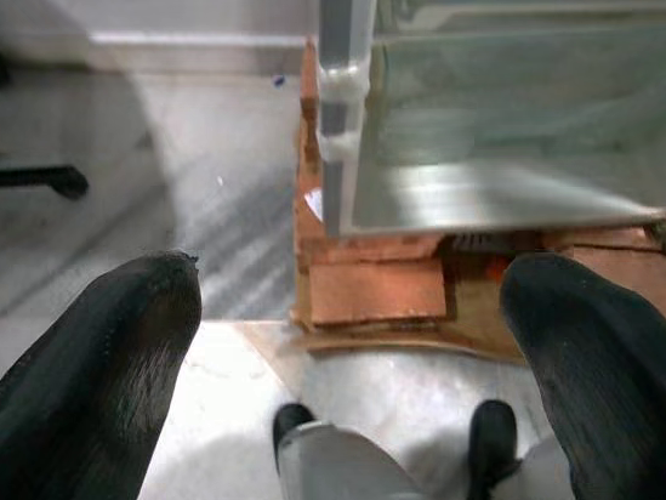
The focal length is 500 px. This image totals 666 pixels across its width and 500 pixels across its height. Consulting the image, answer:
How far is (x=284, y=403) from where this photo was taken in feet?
2.399

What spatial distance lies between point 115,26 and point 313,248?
1.779ft

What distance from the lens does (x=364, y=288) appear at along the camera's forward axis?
0.727 m

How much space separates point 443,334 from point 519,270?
667 mm

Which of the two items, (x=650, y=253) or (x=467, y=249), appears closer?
(x=650, y=253)

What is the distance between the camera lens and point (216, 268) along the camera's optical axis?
2.637 feet

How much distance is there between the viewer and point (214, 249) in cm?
81.5

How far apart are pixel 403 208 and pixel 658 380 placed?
0.528 meters

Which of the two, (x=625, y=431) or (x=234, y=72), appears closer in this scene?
(x=625, y=431)

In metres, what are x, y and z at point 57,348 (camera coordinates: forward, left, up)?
(0.064, 0.036, -0.013)

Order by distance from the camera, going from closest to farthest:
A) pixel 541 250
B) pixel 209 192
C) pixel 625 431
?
1. pixel 625 431
2. pixel 541 250
3. pixel 209 192

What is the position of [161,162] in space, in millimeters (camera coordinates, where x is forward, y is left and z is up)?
(869, 304, 156)

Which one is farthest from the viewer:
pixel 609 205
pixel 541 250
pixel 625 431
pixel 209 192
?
pixel 209 192

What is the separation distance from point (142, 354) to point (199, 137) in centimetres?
86.4

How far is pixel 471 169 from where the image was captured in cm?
60.0

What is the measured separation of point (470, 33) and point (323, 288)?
42.3cm

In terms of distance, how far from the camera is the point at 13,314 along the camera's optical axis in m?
0.788

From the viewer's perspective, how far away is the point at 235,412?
0.724 meters

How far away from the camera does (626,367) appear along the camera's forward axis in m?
0.067

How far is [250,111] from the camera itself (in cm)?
90.1

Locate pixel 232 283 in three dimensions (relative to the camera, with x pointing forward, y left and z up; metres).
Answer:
(0.795, 0.163, -0.054)

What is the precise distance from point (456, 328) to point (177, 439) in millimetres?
447
